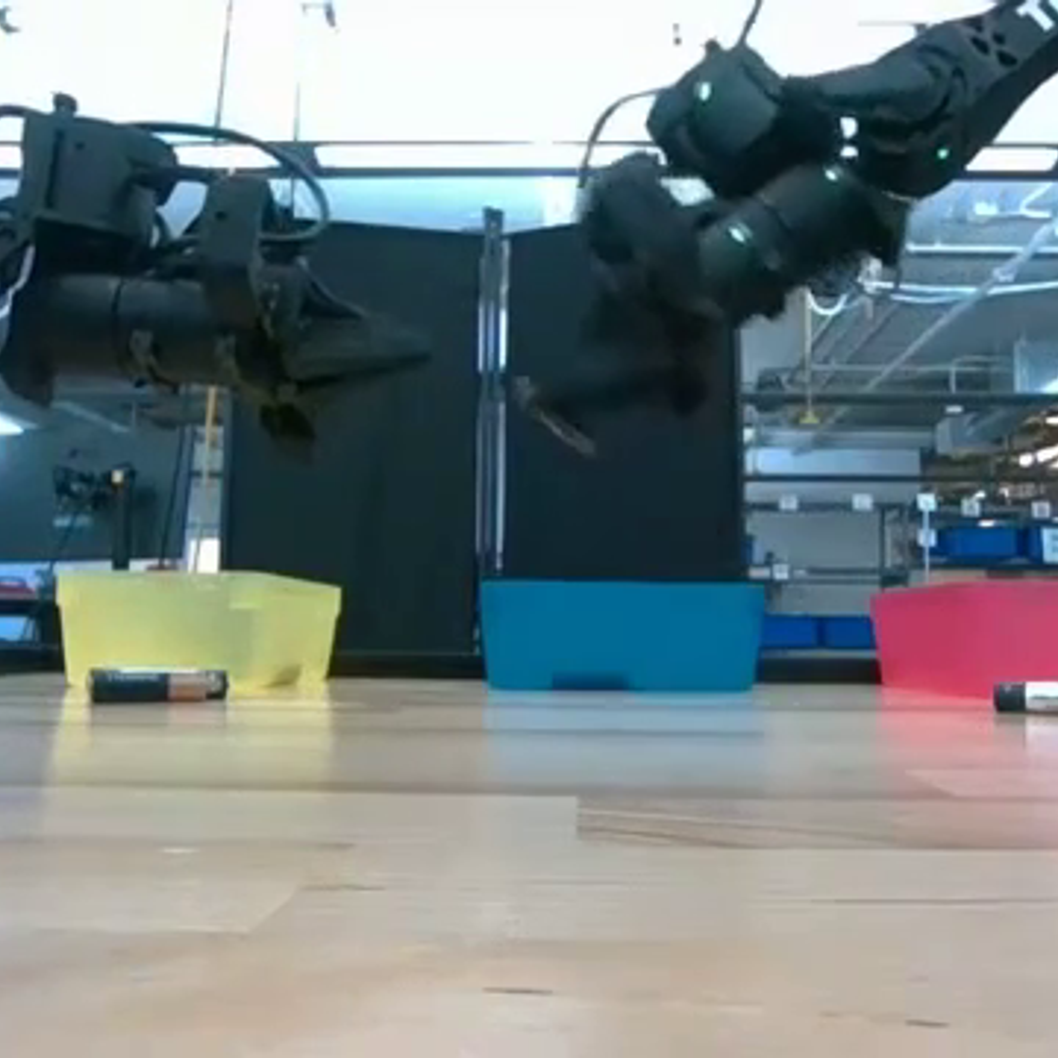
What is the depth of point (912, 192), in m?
0.520
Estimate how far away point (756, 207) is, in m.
0.492
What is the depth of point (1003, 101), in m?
0.483
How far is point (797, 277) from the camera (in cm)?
50.3
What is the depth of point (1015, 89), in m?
0.481
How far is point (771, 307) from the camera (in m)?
0.512
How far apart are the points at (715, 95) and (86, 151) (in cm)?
33.0
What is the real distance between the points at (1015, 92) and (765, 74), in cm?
12.8
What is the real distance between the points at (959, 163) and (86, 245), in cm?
46.3
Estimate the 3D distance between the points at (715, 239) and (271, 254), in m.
0.247
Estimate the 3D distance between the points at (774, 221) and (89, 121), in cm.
35.8
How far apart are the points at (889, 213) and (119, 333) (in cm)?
39.7
